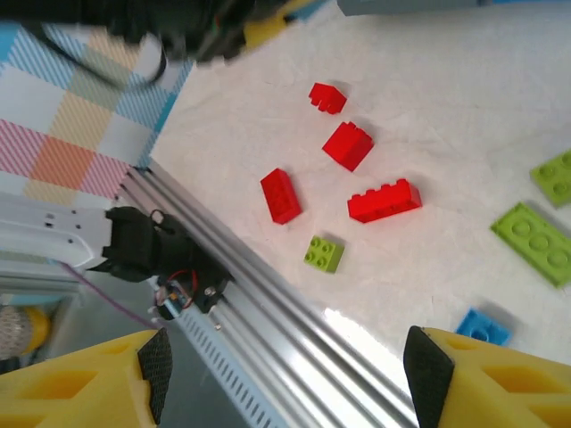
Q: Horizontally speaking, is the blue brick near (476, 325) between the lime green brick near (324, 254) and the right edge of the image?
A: Yes
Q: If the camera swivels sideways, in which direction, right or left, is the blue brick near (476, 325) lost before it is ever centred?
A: Left
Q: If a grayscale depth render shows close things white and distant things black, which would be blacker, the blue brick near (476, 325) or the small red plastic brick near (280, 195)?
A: The small red plastic brick
